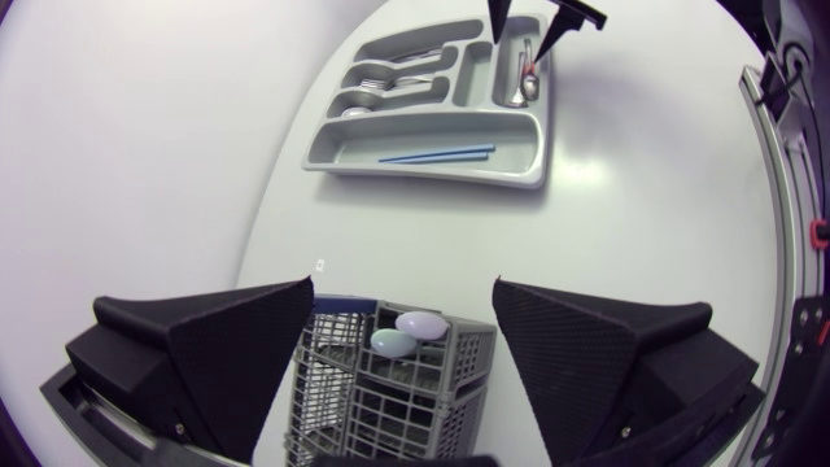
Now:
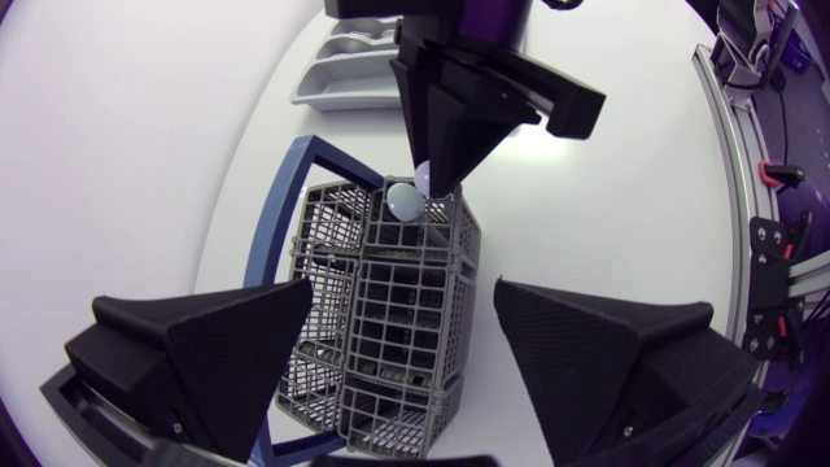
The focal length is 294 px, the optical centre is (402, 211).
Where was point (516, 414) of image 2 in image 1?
out of view
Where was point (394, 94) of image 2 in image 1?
[410, 167]
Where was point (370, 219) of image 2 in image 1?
[362, 346]
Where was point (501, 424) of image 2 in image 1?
out of view
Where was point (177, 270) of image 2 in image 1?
hidden
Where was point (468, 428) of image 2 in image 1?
out of view
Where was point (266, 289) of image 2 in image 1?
on the gripper
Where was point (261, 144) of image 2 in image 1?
[282, 207]
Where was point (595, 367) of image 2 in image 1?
on the gripper
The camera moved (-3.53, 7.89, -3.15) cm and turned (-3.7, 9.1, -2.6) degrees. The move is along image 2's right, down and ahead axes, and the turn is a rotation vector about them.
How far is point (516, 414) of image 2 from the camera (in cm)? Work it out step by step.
Match in image 1: out of view, so can't triangulate
Depth by eye: about 23.3 cm
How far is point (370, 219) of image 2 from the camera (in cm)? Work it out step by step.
Match in image 1: (362, 346)
Lens distortion: too large to triangulate
Depth by eye: about 22.9 cm
